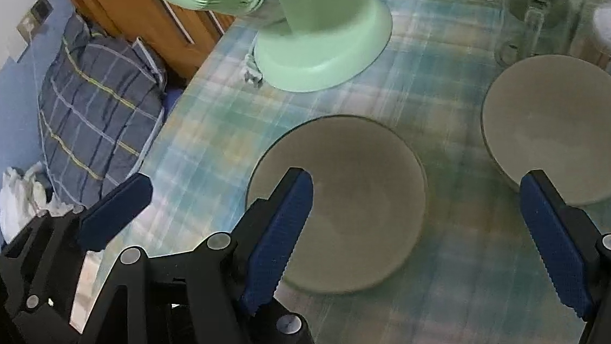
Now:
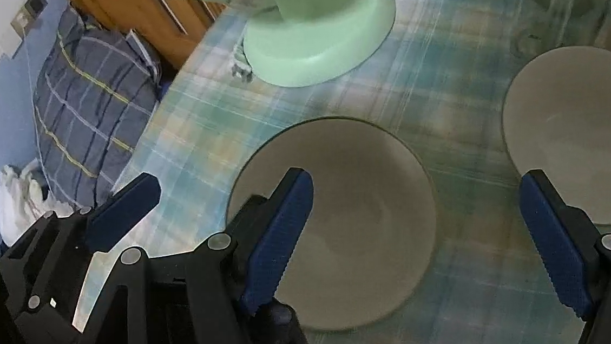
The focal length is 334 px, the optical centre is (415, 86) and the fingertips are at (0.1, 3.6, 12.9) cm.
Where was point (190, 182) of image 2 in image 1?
[205, 178]
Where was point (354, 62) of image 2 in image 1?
[356, 70]
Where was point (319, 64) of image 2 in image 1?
[324, 71]
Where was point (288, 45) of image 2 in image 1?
[296, 54]
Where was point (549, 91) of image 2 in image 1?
[524, 94]
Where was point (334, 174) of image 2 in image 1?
[338, 165]
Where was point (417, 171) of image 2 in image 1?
[412, 163]
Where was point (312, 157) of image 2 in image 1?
[318, 152]
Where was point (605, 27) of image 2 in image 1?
[577, 38]
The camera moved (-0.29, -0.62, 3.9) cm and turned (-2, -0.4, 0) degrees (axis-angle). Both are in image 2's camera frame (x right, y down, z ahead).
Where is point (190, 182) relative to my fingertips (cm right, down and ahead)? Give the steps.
In image 1: (205, 178)
Lens distortion: too large to triangulate
Depth by eye ≈ 25.2 cm
Right of the camera ≈ -21.1 cm
Down from the camera ≈ 9.0 cm
Offset = (right, down, depth) - fingertips = (-21.1, 9.0, 25.2) - (0.1, 3.6, 12.9) = (-21.2, 5.4, 12.3) cm
Between the fingers? no
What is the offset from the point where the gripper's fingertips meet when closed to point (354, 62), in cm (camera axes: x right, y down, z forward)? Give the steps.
In image 1: (356, 70)
Lens distortion: small
With the camera's turn undone = (356, 70) rotated by (2, 0.4, 0) degrees = (358, 58)
Disparity in x = 358 - 354 = 4 px, too small to triangulate
Depth by eye ≈ 31.1 cm
Right of the camera = (x - centre x) * depth / focal length = (354 - 415) * 31.1 / 334 = -5.7 cm
Down from the camera = (y - centre y) * depth / focal length = (62 - 86) * 31.1 / 334 = -2.2 cm
Offset = (right, down, depth) - fingertips = (-5.7, -2.2, 31.1) - (0.1, 3.6, 12.9) = (-5.8, -5.8, 18.2) cm
Between the fingers? no
